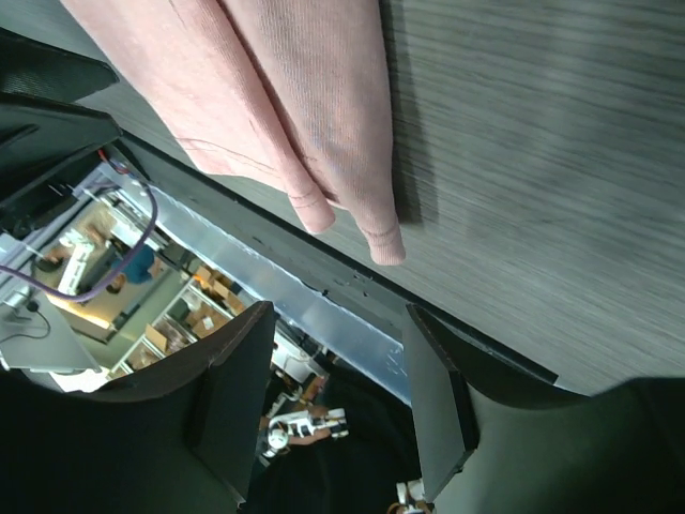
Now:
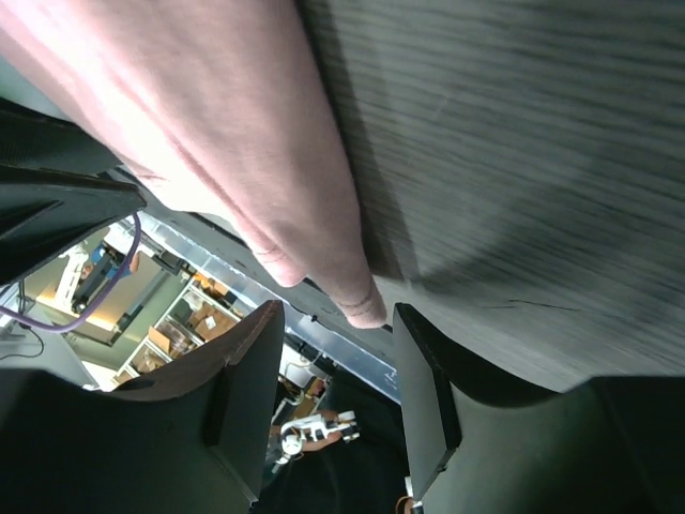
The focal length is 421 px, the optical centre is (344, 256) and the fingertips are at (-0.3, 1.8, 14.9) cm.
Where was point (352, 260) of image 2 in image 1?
[384, 187]
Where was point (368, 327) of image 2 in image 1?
[389, 263]
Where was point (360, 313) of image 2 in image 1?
[384, 244]
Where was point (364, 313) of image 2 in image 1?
[388, 245]
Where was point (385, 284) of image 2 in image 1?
[405, 230]
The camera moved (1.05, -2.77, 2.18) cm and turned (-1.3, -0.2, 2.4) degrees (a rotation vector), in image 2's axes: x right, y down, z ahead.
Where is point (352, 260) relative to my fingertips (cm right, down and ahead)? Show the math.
Same point in image 1: (384, 187)
Lens distortion: small
Corrected for the turn = (384, 187) rotated by (1.3, 0.2, -2.4) degrees = (383, 175)
Disparity in y = 175 - 260 = -85 px
Pixels from centre = 175 - 256 = -81 px
Depth = (focal length * move down - pixels from centre * move ahead) / disparity = (421 * (-2.77) - (-81) * 2.18) / (-85) = (-1166.17 - (-176.58)) / (-85) = -989.59 / (-85) = 11.6 cm
Right of the camera = (x - centre x) * depth / focal length = (352 - 344) * 11.6 / 421 = 0.2 cm
Down from the camera = (y - centre y) * depth / focal length = (260 - 256) * 11.6 / 421 = 0.1 cm
From the fingertips = (right, down, depth) - fingertips = (0.2, 0.1, 11.6) - (-0.3, 1.8, 14.9) = (0.5, -1.7, -3.3) cm
Is that point where the fingertips would close? no
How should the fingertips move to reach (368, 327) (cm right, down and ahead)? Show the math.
Same point in image 1: (389, 263)
Lens distortion: small
Corrected for the turn = (389, 263) rotated by (1.3, 0.2, -2.4) degrees = (391, 252)
Disparity in y = 252 - 327 = -75 px
Pixels from centre = 252 - 256 = -4 px
Depth = (focal length * move down - pixels from centre * move ahead) / disparity = (421 * (-2.77) - (-4) * 2.18) / (-75) = (-1166.17 - (-8.72)) / (-75) = -1157.45 / (-75) = 15.4 cm
Right of the camera = (x - centre x) * depth / focal length = (368 - 344) * 15.4 / 421 = 0.9 cm
Down from the camera = (y - centre y) * depth / focal length = (327 - 256) * 15.4 / 421 = 2.6 cm
From the fingertips = (right, down, depth) - fingertips = (0.9, 2.6, 15.4) - (-0.3, 1.8, 14.9) = (1.2, 0.8, 0.5) cm
Is that point where the fingertips would close? yes
